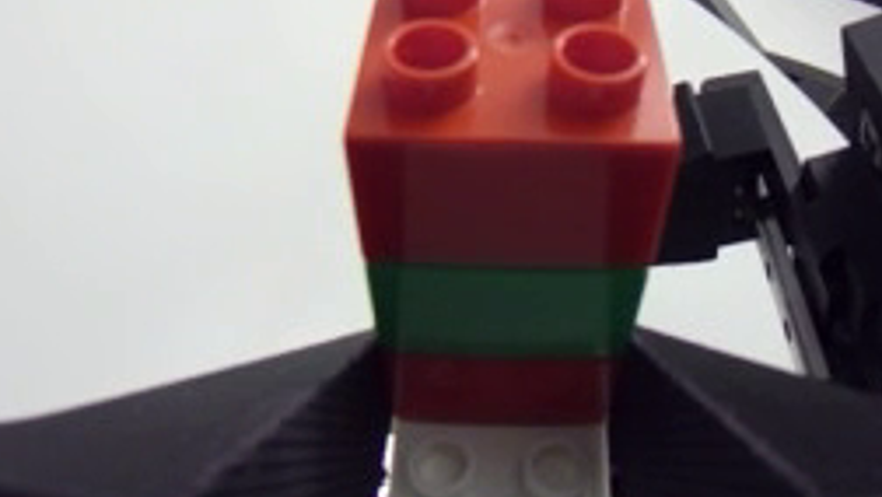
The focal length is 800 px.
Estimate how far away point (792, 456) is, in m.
0.05
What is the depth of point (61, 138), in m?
0.39
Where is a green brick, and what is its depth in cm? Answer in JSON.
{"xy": [537, 313], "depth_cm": 9.1}
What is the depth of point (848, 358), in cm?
17.1
